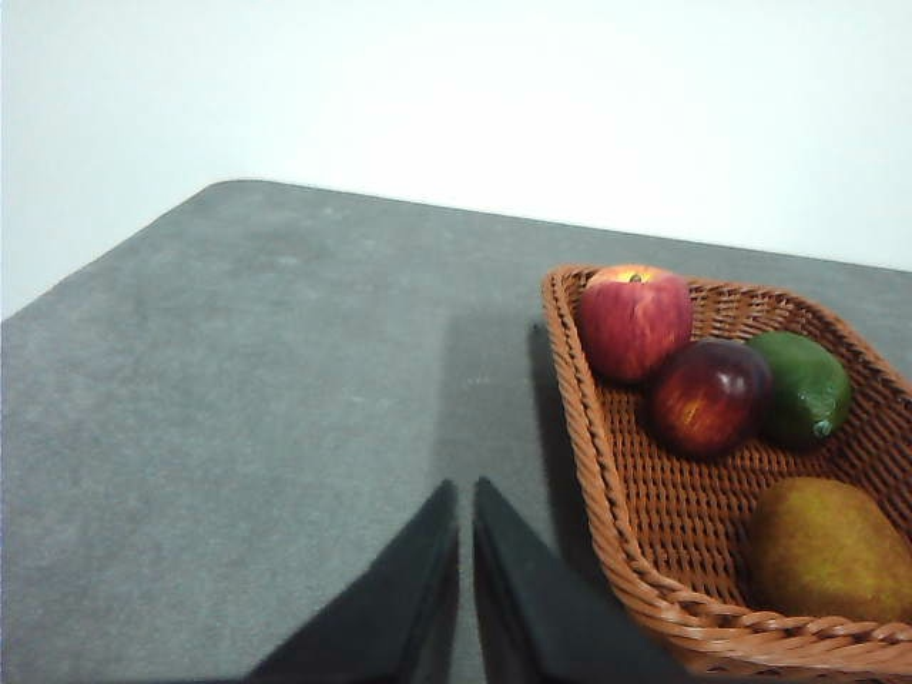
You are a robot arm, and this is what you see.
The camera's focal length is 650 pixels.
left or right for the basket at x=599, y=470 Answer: Right
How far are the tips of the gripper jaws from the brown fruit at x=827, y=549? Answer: About 0.195 metres
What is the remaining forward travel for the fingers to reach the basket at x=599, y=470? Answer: About 0.119 metres
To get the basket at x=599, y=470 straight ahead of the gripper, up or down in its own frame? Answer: Down
